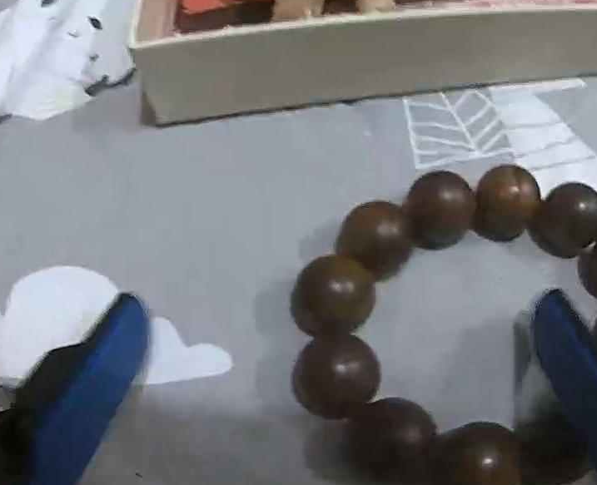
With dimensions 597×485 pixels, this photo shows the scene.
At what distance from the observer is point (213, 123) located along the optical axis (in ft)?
0.539

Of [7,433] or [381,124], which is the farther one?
[381,124]

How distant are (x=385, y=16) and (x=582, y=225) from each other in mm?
81

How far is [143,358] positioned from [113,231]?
0.043m

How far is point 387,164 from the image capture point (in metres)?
0.152

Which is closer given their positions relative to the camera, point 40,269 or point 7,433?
point 7,433

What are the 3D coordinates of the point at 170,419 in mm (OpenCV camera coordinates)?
(-31, 44, 118)

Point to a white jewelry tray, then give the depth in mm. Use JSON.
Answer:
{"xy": [470, 66], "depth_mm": 154}

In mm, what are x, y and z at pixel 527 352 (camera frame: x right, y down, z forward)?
(57, 30, 119)

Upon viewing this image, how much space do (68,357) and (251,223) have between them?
2.71 inches

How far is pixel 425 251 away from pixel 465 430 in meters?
0.052

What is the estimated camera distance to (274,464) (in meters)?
0.111

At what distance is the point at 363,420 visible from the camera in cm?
10.4

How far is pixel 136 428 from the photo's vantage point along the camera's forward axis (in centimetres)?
11.7

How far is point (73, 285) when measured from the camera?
0.448 ft

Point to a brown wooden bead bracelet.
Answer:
[378,236]

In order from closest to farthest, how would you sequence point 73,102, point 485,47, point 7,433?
point 7,433
point 485,47
point 73,102

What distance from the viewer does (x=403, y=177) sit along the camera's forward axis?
148mm

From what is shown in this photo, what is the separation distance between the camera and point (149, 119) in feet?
0.547
